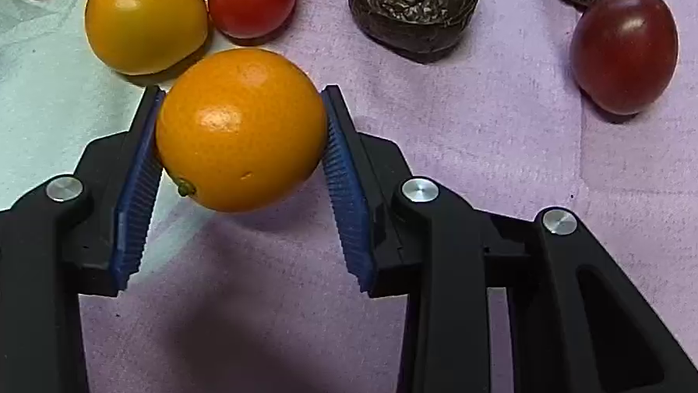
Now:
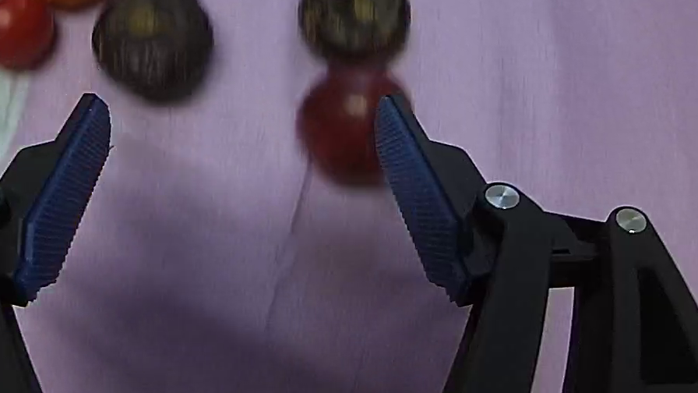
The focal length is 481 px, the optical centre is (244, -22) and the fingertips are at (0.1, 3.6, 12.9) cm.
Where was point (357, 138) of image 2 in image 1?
[642, 59]
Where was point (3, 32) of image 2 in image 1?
out of view
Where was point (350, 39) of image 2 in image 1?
out of view
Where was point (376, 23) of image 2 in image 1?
out of view
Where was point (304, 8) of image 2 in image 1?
out of view
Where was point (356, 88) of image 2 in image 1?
[630, 11]
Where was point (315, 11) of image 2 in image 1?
out of view
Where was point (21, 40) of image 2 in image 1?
[267, 1]
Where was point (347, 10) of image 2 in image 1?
out of view
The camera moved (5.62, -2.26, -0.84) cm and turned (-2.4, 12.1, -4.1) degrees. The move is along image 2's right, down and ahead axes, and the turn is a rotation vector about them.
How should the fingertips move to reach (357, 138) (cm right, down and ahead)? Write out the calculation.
Match in image 1: (642, 59)
Lens distortion: too large to triangulate
Estimated depth ≈ 13.2 cm
Right of the camera ≈ 3.3 cm
Down from the camera ≈ 4.7 cm
Offset = (right, down, depth) − fingertips = (3.3, 4.7, 13.2) − (0.1, 3.6, 12.9) = (3.2, 1.1, 0.3) cm
Between the fingers? maybe
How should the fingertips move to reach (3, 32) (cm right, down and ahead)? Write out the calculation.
Match in image 1: out of view, so can't triangulate
Estimated depth ≈ 16.0 cm
Right of the camera ≈ -8.8 cm
Down from the camera ≈ 2.0 cm
Offset = (right, down, depth) − fingertips = (-8.8, 2.0, 16.0) − (0.1, 3.6, 12.9) = (-8.9, -1.6, 3.1) cm
Between the fingers? no
